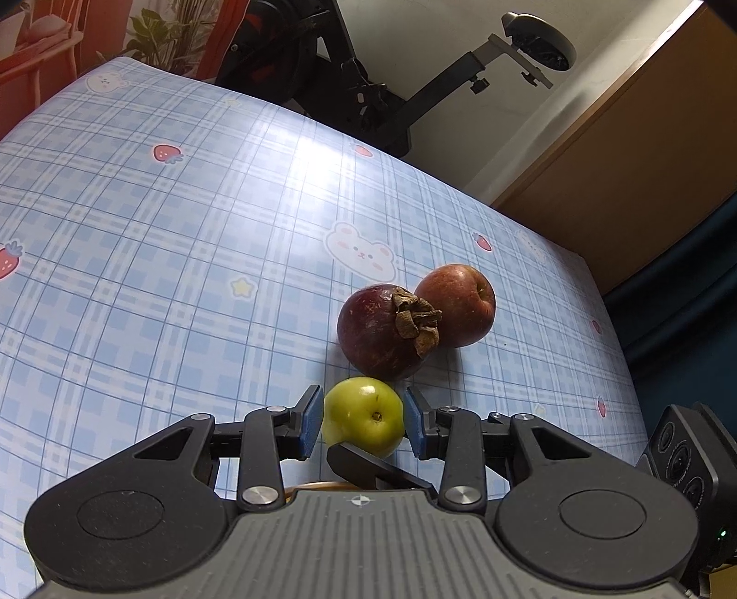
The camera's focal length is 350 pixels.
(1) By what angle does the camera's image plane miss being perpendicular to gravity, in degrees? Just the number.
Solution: 44
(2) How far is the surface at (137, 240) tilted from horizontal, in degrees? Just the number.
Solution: 0
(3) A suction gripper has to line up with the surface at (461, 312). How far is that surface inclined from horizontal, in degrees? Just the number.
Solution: 52
